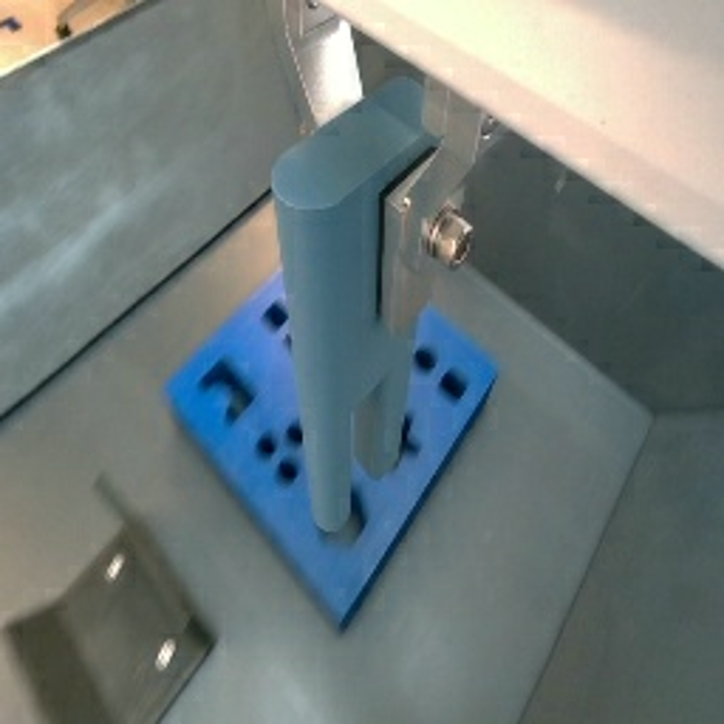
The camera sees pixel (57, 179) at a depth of 0.470 m.
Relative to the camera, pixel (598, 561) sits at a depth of 0.389 m.
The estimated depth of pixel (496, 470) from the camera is 0.433 m.
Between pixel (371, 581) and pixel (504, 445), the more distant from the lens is pixel (504, 445).
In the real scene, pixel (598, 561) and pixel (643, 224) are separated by 0.235 m, point to point.
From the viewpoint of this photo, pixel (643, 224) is 0.407 m away.
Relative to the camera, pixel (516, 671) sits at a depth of 0.359 m.
